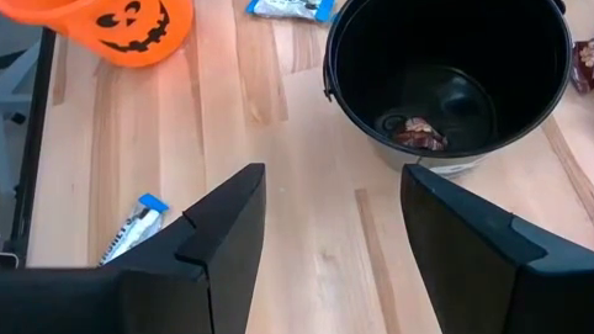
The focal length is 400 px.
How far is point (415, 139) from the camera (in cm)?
27.2
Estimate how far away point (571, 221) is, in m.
0.297
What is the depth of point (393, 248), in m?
0.315
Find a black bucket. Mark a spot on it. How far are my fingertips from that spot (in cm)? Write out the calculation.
Where the fingertips would meet: pixel (345, 186), depth: about 10.9 cm
Black bucket: pixel (450, 59), depth: about 35.7 cm
Ahead = object depth - fingertip depth = 35.7 - 10.9 = 24.8 cm
Right of the fingertips: about 11.8 cm
Down from the fingertips: about -7.1 cm
Total distance = sqrt(ahead^2 + right^2 + down^2) = sqrt(24.8^2 + 11.8^2 + (-7.1)^2) = 28.4 cm
